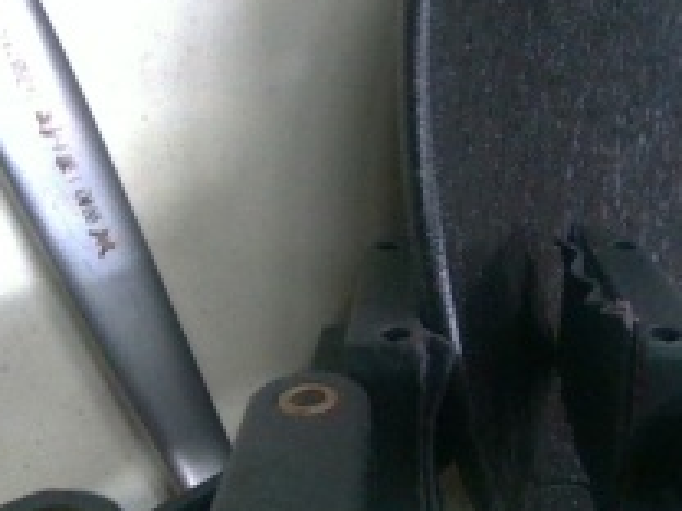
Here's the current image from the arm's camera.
1. Let me know the depth of the point at (647, 286). Use millimetres.
83mm
2. whats closer to the camera the point at (385, 470) or the point at (214, 214)
the point at (385, 470)
3. How far from the camera would you say the point at (8, 283) is? Use millimetres.
90mm
4. Find the real distance, not the image one, between the point at (221, 178) and the point at (441, 329). Use millimetres.
44mm
5. how far between the point at (385, 470) and the point at (680, 397)
Use millimetres.
32mm
6. Now determine: the point at (680, 397) or the point at (221, 178), which is farther from the camera?
the point at (221, 178)
